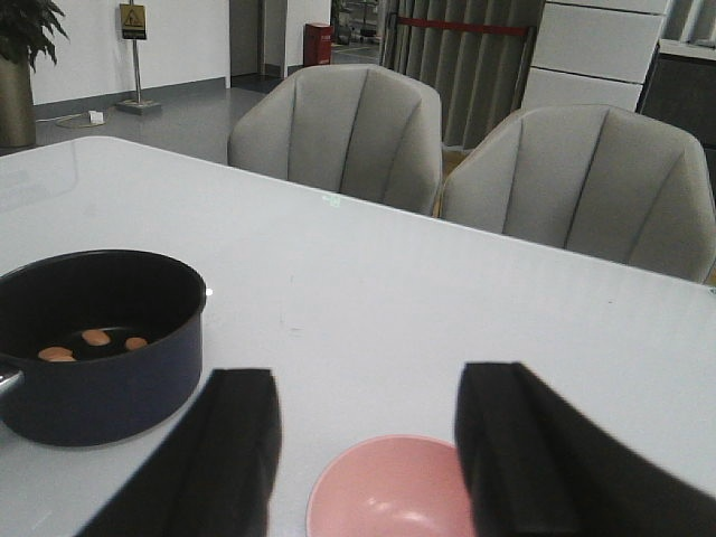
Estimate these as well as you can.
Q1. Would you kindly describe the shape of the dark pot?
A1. Round with straight sides

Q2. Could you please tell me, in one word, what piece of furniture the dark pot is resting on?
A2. Table

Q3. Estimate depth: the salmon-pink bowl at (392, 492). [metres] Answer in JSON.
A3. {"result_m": 0.383}

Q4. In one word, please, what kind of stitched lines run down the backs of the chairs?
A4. Seams

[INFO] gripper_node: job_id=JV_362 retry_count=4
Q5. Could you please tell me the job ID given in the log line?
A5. The job ID is JV_362.

